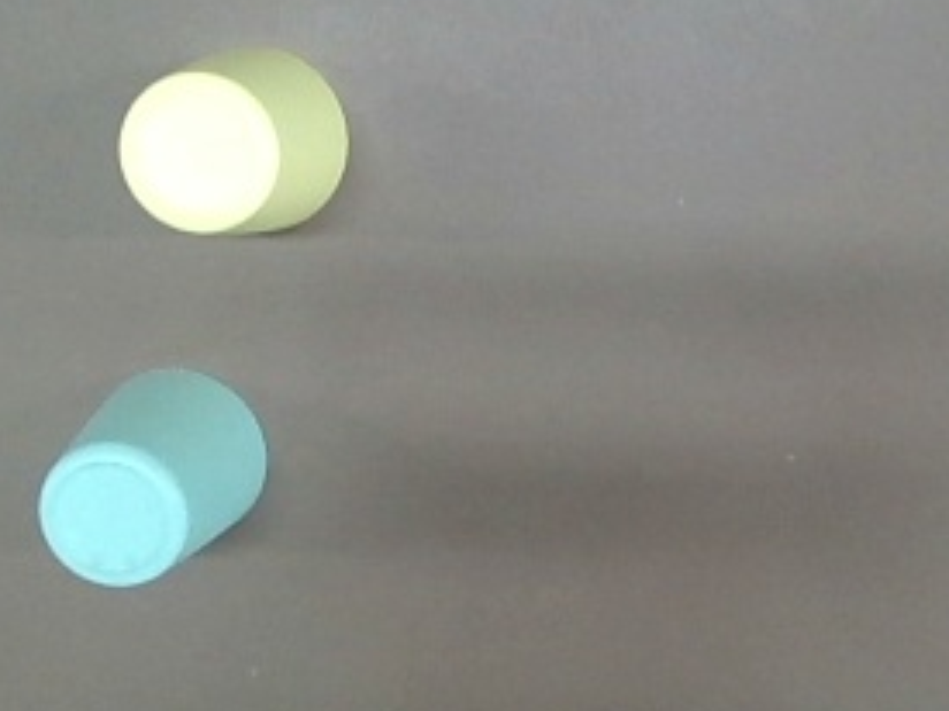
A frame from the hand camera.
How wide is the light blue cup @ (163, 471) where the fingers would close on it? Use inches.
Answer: approximately 2.5 in
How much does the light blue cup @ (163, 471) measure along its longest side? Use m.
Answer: approximately 0.099 m
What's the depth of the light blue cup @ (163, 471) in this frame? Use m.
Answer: approximately 0.494 m
